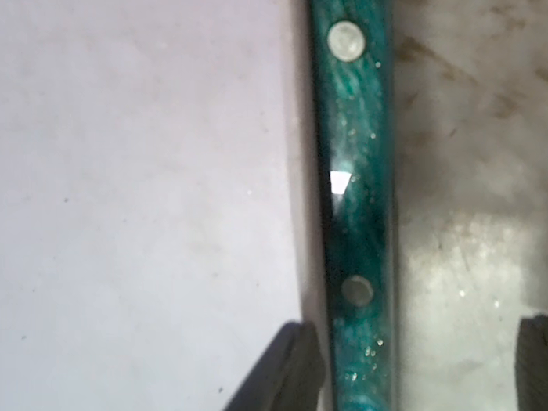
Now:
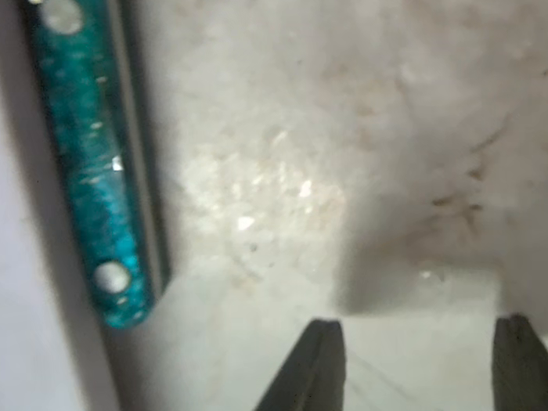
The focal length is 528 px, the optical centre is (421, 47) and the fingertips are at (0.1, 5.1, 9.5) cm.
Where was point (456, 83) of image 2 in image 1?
out of view
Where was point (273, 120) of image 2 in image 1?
[470, 356]
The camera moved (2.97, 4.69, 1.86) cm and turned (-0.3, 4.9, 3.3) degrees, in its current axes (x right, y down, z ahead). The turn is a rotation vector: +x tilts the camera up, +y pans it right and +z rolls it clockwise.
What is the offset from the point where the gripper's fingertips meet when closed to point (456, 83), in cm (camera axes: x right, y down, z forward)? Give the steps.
In image 1: out of view, so can't triangulate
Estimated depth ≈ 8.7 cm
Right of the camera = (x - centre x) * depth / focal length = (456 - 421) * 8.7 / 528 = 0.6 cm
Down from the camera = (y - centre y) * depth / focal length = (83 - 47) * 8.7 / 528 = 0.6 cm
From the fingertips = (right, down, depth) - fingertips = (0.6, 0.6, 8.7) - (0.1, 5.1, 9.5) = (0.5, -4.5, -0.8) cm
Between the fingers? no
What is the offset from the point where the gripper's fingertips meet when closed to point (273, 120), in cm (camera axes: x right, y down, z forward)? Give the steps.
In image 1: (470, 356)
Lens distortion: small, but non-square pixels can throw off triangulation
Estimated depth ≈ 9.2 cm
Right of the camera = (x - centre x) * depth / focal length = (273 - 421) * 9.2 / 528 = -2.6 cm
Down from the camera = (y - centre y) * depth / focal length = (120 - 47) * 9.2 / 528 = 1.3 cm
From the fingertips = (right, down, depth) - fingertips = (-2.6, 1.3, 9.2) - (0.1, 5.1, 9.5) = (-2.7, -3.8, -0.3) cm
Between the fingers? no
